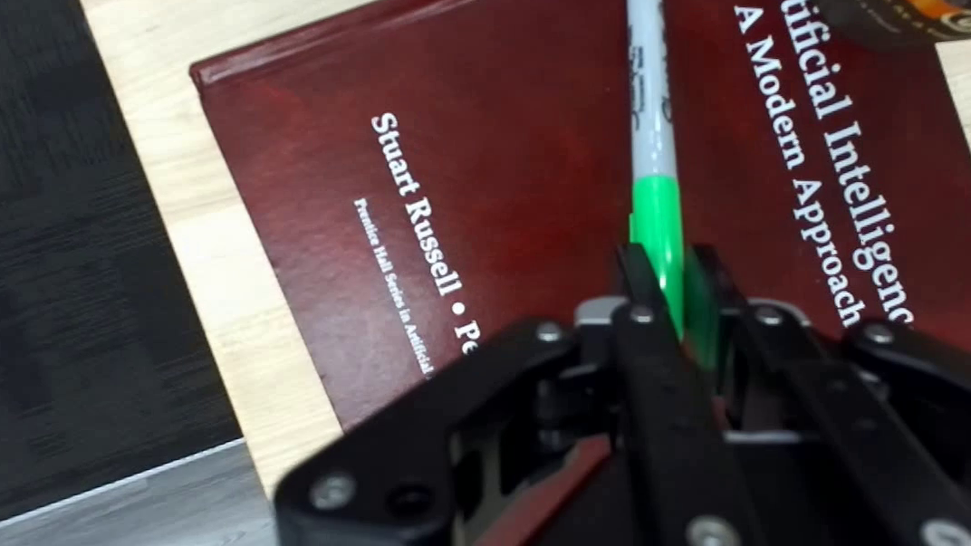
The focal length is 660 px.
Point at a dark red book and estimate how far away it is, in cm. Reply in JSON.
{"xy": [507, 138], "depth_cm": 22.3}
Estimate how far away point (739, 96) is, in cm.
23.0
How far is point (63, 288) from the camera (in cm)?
105.9
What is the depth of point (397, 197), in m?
0.221
